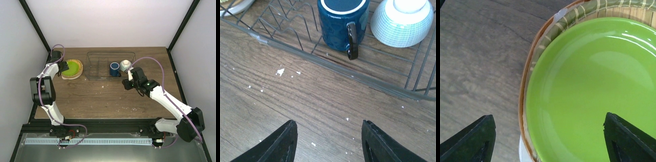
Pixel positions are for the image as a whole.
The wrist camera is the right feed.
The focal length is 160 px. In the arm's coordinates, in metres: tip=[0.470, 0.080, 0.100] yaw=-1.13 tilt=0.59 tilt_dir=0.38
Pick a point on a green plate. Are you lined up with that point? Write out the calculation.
Green plate: at (600, 89)
Going straight down, the gripper lands at: (548, 114)
Error right in the image ≈ 0.048 m
Error up in the image ≈ 0.020 m
Image right, in the arm's axes = (cos(yaw), sin(yaw)) = (cos(-1.13), sin(-1.13)) = (0.427, -0.904)
Image up, in the arm's axes = (-sin(yaw), cos(yaw)) = (0.904, 0.427)
Move = error right × image right + error up × image up = 0.048 × (0.427, -0.904) + 0.020 × (0.904, 0.427) = (0.039, -0.035) m
Target = tip + move = (0.470, 0.080) + (0.039, -0.035) = (0.509, 0.045) m
Length of the move = √(0.039² + (-0.035)²) = 0.052 m
Lined up (within 0.02 m)? 0.052 ≥ 0.02, so no
